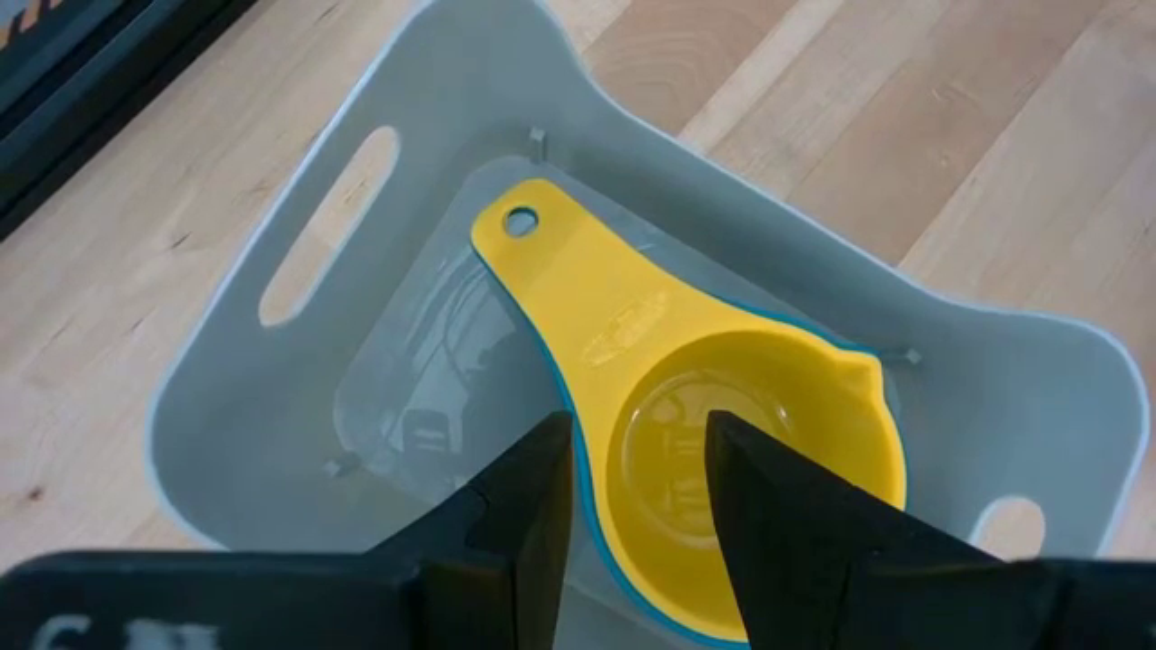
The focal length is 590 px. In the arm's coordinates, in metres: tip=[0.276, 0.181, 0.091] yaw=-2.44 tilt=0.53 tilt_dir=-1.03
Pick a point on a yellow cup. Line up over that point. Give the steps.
Yellow cup: at (672, 448)
Spot straight below the gripper: (609, 432)
Gap right in the picture ≈ 0.024 m
Gap up in the picture ≈ -0.004 m
Picture right, in the arm's axes = (cos(yaw), sin(yaw)) = (cos(-2.44), sin(-2.44)) = (-0.764, -0.645)
Picture up, in the arm's axes = (-sin(yaw), cos(yaw)) = (0.645, -0.764)
Move = gap right × picture right + gap up × picture up = 0.024 × (-0.764, -0.645) + (-0.004) × (0.645, -0.764) = (-0.021, -0.012) m
Goal = tip + move = (0.276, 0.181) + (-0.021, -0.012) = (0.255, 0.169) m
Length of the move = √((-0.021)² + (-0.012)²) = 0.024 m
Already lined up (within 0.02 m)? 0.024 ≥ 0.02, so no
